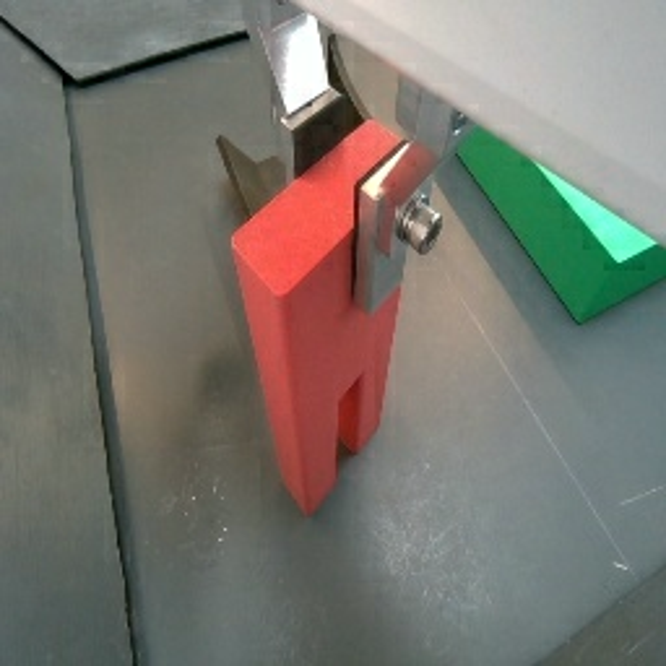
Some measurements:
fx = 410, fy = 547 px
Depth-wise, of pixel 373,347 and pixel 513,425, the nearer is pixel 373,347.
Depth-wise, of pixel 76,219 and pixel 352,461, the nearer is pixel 352,461.
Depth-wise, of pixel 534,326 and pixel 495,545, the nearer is pixel 495,545.
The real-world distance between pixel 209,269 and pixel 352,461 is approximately 6.2 in.
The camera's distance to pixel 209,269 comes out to 12.3 in.
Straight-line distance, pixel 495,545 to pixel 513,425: 2.3 in.
